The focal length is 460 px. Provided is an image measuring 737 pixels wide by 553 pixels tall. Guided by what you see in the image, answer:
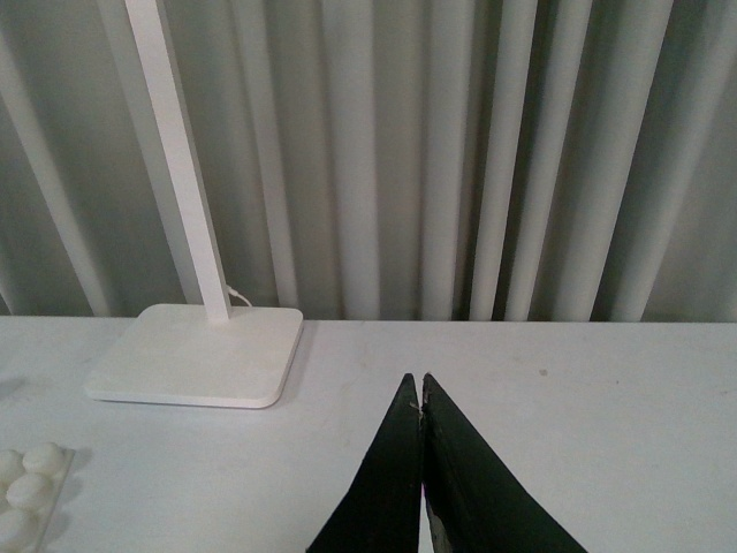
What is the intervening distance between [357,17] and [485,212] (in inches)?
9.53

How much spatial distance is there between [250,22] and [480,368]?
1.417ft

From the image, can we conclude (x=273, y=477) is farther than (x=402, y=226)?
No

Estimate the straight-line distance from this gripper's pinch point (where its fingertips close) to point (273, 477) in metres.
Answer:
0.333

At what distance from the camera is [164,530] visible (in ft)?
1.144

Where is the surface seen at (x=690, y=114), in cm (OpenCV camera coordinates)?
(32.0, -16.7, 45.2)

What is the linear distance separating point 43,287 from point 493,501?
75.4cm

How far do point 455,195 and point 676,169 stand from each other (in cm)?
22.9

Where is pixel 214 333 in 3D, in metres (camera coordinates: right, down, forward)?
(-0.181, 0.060, 0.538)

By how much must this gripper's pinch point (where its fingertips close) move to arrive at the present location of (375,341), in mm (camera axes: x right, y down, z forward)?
(1, 49, 453)

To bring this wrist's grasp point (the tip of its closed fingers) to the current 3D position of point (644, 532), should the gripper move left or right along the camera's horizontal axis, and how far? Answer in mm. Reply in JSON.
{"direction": "right", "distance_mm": 199}

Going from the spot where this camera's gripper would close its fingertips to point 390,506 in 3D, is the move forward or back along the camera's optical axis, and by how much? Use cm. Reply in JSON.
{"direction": "back", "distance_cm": 3.7}

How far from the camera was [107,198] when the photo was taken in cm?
57.4

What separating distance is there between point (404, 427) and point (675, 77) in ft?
1.742

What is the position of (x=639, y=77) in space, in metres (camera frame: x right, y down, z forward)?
(0.254, -0.192, 0.426)

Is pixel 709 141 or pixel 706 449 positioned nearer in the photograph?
pixel 706 449

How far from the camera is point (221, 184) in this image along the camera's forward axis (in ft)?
1.822

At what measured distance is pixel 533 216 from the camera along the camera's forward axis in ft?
1.691

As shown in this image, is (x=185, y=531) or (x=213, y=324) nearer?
(x=185, y=531)

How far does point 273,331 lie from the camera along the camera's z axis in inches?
21.37

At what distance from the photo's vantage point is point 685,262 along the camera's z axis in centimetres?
56.3

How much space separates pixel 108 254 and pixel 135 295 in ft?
0.230

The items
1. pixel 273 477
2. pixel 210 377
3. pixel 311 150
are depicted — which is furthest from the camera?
pixel 311 150

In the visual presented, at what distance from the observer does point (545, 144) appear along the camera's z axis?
475mm

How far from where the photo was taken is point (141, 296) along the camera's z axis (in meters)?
0.650

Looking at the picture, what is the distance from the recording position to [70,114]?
522 millimetres

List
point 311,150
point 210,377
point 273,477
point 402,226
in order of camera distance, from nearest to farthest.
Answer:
point 273,477 < point 210,377 < point 311,150 < point 402,226
